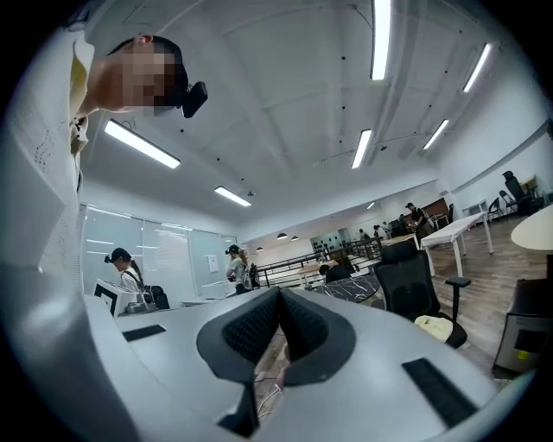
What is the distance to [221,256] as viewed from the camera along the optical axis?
153.63 inches

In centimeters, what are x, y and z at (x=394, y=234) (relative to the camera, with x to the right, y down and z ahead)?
(471.4, 50.0, 422.1)

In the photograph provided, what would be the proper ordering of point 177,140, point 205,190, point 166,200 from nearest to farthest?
point 177,140 → point 166,200 → point 205,190

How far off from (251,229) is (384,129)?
5688 mm

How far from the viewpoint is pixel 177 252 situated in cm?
264.2

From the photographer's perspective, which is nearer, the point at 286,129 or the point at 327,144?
the point at 286,129

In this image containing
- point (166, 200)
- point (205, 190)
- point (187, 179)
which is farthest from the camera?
point (205, 190)

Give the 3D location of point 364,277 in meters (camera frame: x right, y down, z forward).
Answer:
(1.144, 0.743, 1.471)

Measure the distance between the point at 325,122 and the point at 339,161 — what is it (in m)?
1.779

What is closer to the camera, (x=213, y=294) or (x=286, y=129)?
(x=213, y=294)

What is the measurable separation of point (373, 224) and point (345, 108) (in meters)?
5.230

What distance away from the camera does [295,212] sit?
15.760ft

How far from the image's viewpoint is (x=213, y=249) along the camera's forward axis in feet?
12.333

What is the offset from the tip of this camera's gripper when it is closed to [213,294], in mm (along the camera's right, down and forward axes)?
(-1276, 1390, 2105)

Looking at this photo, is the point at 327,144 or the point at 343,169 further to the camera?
the point at 343,169

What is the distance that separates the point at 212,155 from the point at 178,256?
2.676m

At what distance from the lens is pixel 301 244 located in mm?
6747

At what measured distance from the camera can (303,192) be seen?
4.806m

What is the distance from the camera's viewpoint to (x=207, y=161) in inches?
119.88

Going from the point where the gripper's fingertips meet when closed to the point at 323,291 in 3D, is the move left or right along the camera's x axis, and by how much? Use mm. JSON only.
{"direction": "right", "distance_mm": 586}

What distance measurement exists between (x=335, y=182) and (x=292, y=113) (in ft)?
9.662

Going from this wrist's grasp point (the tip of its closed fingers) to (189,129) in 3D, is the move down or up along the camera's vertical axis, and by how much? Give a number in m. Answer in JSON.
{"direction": "up", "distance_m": 2.049}

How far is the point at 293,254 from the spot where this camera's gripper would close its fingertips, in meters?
7.007

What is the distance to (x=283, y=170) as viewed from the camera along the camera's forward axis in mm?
4191

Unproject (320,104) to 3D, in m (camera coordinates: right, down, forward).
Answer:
(0.924, -2.619, 2.222)

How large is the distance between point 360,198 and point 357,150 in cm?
217.5

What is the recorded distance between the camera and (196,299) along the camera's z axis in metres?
2.323
